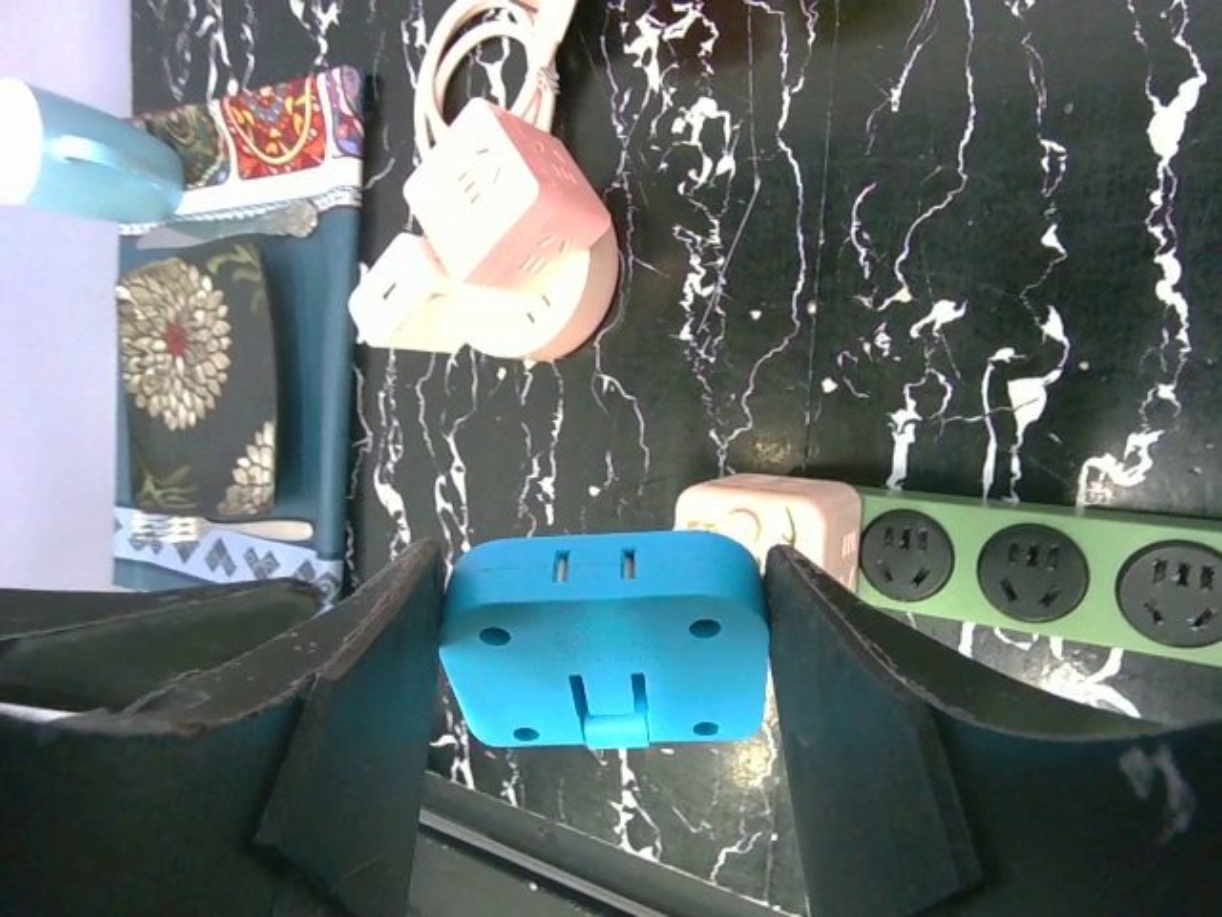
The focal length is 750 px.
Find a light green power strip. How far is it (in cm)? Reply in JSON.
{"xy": [1110, 535], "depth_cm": 26.0}
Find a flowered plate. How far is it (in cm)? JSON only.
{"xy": [197, 342], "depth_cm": 56.7}
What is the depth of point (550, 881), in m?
0.437
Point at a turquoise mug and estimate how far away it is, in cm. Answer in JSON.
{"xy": [73, 157], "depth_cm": 50.2}
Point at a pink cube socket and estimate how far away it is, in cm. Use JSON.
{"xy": [503, 201], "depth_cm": 31.5}
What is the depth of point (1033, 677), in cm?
30.1
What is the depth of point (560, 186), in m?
0.324
